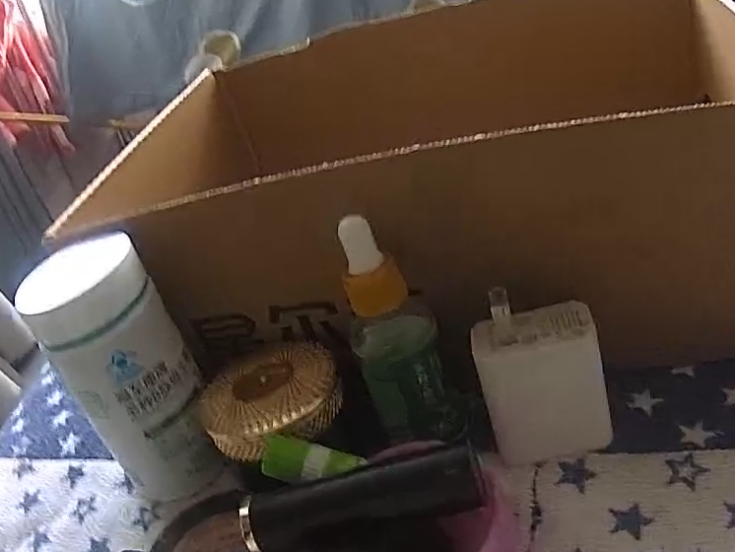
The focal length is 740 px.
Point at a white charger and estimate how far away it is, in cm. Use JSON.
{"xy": [543, 380], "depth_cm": 26.3}
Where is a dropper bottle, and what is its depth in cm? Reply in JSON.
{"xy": [396, 346], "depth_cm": 27.6}
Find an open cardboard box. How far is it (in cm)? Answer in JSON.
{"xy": [577, 218], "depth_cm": 26.0}
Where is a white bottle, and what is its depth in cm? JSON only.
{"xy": [113, 367], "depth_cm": 27.6}
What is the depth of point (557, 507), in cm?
26.4
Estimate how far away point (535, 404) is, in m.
0.268
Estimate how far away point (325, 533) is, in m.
0.245
